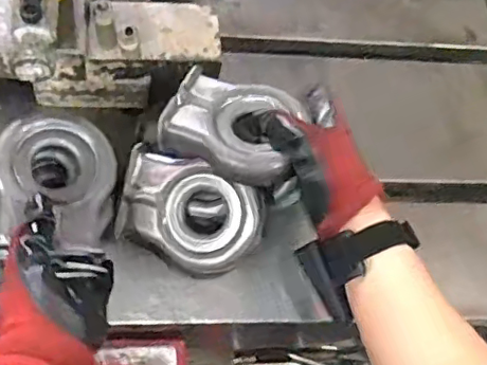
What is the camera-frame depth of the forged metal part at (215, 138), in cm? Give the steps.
Opposite edges: (157, 120), (290, 167)
Real size parallel to the image plane ≈ 12.3 cm
Size in pixels = √((290 - 157)² + (167 - 120)²) = 141 px
Focal length ≈ 610 px
Distance = focal length × real size / size in pixels = 610 × 12.3 / 141 = 53.2 cm
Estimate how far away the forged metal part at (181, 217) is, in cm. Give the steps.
Opposite edges: (126, 173), (260, 242)
Real size parallel to the image plane ≈ 13.5 cm
Size in pixels = √((260 - 126)² + (242 - 173)²) = 151 px
Distance = focal length × real size / size in pixels = 610 × 13.5 / 151 = 54.5 cm
